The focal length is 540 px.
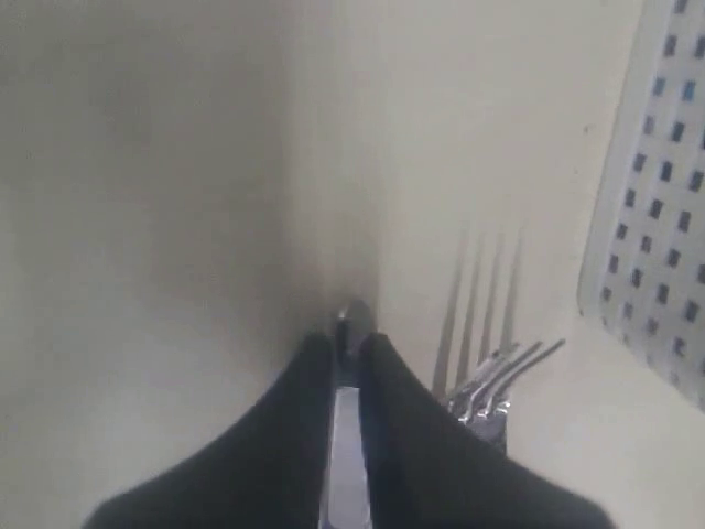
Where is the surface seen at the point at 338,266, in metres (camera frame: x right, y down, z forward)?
(-0.003, 0.006, 0.123)

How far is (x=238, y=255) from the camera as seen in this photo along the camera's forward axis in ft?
0.37

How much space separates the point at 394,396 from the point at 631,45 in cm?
10.3

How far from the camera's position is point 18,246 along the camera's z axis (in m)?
0.10

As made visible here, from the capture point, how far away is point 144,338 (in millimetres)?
112

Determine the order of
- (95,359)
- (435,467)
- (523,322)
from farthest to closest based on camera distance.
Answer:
(523,322), (95,359), (435,467)

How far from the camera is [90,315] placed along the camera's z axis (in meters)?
0.11

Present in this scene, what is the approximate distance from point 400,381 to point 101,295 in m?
0.06

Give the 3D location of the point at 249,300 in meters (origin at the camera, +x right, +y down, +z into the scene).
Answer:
(-0.022, 0.013, 0.118)

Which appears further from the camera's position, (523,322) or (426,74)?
(523,322)

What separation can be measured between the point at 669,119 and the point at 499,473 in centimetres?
9.8

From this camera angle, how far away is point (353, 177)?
0.382 feet

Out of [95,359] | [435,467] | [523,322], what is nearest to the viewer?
[435,467]

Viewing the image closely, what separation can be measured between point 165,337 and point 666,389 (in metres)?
0.17

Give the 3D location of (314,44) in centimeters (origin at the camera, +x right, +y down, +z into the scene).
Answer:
(-0.7, -3.7, 10.4)

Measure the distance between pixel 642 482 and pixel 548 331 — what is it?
3.78 inches

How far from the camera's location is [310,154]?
0.364ft

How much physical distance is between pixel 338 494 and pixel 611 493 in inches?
4.45

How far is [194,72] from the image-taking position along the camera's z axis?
0.10m

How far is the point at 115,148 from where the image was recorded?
9.8cm

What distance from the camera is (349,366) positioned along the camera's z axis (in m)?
0.13

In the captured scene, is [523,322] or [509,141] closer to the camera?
[509,141]

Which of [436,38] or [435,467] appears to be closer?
[435,467]
